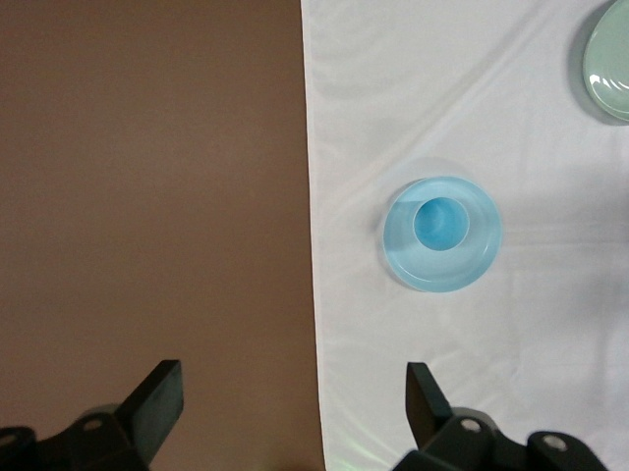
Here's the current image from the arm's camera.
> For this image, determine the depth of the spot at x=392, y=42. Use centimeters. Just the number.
56.5
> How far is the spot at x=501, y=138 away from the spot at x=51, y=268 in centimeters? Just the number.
75.6
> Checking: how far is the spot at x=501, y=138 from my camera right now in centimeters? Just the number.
58.6
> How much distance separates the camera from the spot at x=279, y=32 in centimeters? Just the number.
56.5
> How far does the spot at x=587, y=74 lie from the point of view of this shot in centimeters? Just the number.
56.7
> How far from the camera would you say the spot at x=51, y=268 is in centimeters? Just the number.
62.7
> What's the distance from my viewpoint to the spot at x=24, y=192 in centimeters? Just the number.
60.7
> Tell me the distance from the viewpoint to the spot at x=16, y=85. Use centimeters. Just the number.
58.2
